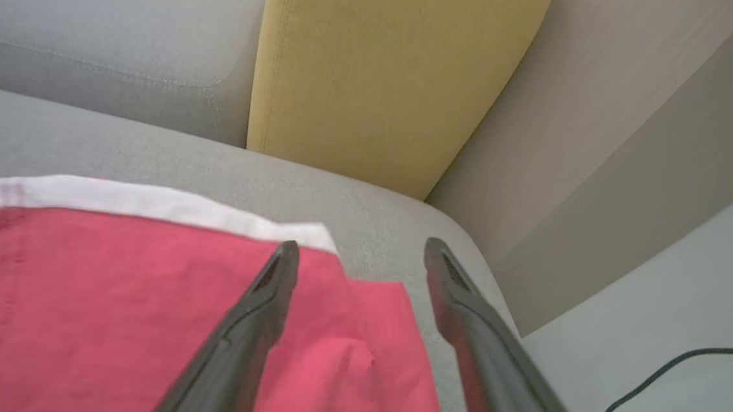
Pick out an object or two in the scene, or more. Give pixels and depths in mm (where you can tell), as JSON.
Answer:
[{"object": "garment", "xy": [104, 307]}, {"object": "black cable", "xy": [673, 363]}, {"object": "pale wall", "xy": [622, 115], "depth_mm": 297}]

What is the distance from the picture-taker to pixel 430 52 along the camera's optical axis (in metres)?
0.362

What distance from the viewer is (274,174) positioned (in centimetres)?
32.8

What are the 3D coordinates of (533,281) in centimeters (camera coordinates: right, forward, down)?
(22.7, 42.9, 10.2)

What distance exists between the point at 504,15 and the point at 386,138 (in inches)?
7.26

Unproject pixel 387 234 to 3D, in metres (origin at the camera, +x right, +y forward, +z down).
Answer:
(0.022, 0.330, 0.030)

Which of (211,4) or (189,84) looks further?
(211,4)

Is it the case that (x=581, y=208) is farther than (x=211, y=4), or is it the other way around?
(x=211, y=4)

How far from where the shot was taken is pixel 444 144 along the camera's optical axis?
0.454 m

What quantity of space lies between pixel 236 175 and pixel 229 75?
28.1 centimetres

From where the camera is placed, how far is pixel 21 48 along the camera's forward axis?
35.6cm

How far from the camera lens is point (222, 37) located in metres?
0.551

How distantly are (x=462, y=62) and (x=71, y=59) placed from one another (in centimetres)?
47.2

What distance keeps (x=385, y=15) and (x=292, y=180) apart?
193 millimetres

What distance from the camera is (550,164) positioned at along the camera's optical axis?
0.357 m

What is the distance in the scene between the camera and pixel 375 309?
0.212m

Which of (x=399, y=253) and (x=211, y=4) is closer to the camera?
(x=399, y=253)

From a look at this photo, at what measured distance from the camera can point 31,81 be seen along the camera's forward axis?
36.1cm
